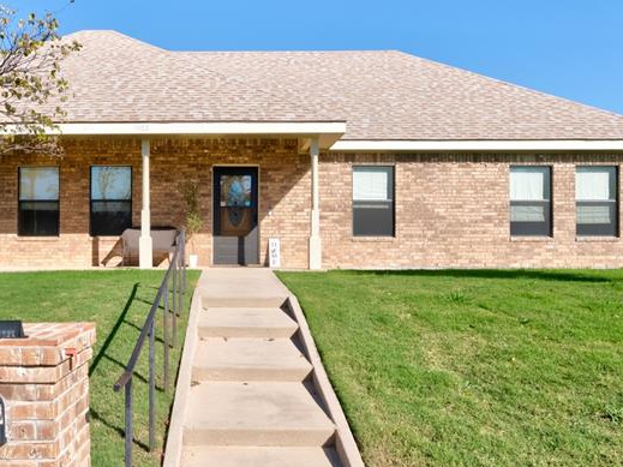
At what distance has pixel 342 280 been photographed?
1066 cm

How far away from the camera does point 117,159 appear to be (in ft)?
45.8

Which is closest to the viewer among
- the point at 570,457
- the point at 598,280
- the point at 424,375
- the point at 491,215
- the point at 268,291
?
the point at 570,457

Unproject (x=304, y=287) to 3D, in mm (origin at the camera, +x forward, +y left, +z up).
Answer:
(9512, 140, -801)

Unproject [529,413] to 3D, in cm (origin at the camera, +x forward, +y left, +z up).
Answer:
(534, -169, -143)

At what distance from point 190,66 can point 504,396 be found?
12691 millimetres

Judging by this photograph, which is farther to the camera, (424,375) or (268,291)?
(268,291)

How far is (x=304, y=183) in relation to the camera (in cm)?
1474

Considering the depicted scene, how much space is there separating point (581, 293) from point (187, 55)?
13.6 m

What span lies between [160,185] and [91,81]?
3.10m

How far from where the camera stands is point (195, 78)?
589 inches

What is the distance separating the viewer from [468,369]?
20.3 feet

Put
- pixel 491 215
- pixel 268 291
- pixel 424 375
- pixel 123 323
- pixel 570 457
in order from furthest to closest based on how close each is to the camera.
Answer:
pixel 491 215 > pixel 268 291 > pixel 123 323 > pixel 424 375 > pixel 570 457

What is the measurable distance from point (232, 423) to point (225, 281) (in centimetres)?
523

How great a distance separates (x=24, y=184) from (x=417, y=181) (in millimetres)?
9074

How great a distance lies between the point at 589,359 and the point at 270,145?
934 centimetres

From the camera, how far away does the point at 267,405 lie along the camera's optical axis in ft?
17.5

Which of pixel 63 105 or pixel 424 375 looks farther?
pixel 63 105

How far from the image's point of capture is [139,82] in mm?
14580

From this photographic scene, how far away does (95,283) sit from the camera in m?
9.63

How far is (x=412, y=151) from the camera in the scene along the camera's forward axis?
15.4 meters

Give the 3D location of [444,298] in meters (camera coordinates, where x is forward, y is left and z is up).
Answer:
(8.94, -1.74, -0.88)
